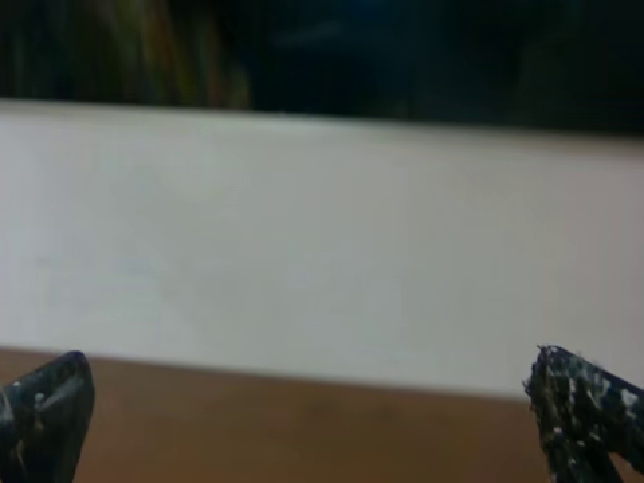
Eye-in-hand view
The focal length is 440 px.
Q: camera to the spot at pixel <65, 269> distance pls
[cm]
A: 63.7 cm
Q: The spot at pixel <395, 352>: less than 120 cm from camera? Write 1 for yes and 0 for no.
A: 1
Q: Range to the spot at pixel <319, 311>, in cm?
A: 64.2 cm
